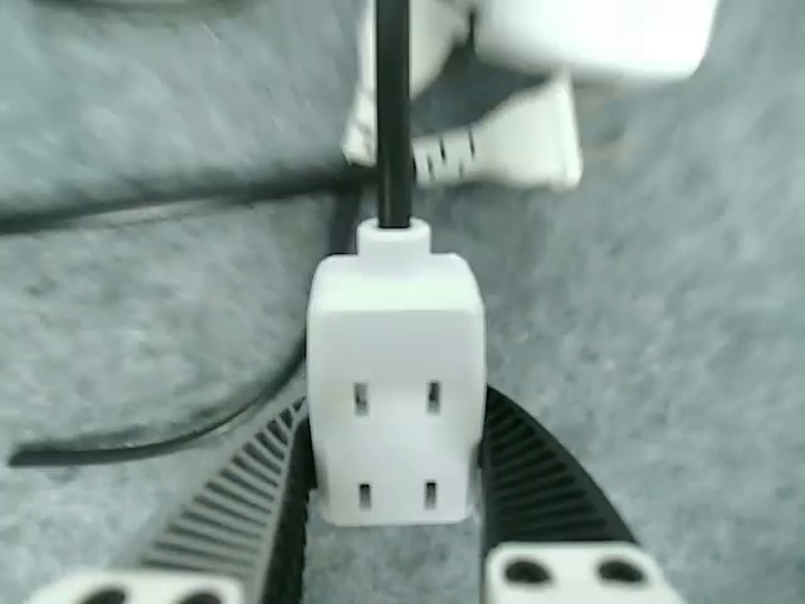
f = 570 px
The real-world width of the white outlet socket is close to 0.031 meters.
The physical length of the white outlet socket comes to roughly 0.056 meters.
